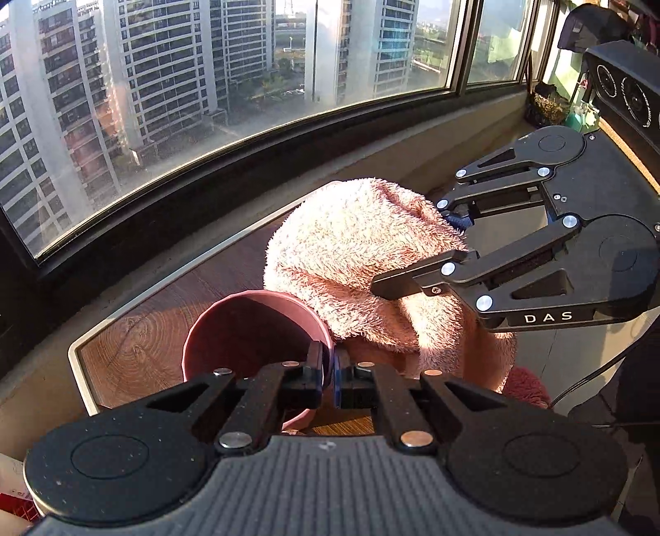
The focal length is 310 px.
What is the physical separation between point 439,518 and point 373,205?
0.510 feet

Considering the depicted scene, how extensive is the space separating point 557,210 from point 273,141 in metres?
0.399

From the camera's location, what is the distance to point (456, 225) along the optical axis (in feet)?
0.539

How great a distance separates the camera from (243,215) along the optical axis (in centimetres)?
39.2

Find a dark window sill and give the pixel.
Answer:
(164, 214)

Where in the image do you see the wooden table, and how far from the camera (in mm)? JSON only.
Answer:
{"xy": [136, 351], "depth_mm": 242}

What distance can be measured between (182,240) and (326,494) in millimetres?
370

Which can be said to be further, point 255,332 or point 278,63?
point 278,63

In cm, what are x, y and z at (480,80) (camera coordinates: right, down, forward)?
(62.7, -79.3, 95.9)

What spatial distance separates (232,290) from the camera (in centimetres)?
29.4

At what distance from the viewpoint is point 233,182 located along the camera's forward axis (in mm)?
392

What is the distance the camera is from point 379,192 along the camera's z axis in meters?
0.173

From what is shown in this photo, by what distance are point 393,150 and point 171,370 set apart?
559 mm

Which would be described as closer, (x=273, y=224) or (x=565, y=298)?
(x=565, y=298)

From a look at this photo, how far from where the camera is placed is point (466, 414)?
0.208 feet

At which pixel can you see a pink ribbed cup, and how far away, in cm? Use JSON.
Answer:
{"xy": [251, 329], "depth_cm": 18.0}

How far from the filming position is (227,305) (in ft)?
0.537

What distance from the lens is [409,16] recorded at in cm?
50.0

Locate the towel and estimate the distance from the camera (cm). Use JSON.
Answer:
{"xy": [358, 264], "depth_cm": 17.2}

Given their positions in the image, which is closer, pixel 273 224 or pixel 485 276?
pixel 485 276

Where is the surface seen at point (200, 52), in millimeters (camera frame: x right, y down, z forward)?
(-158, -278, 289)
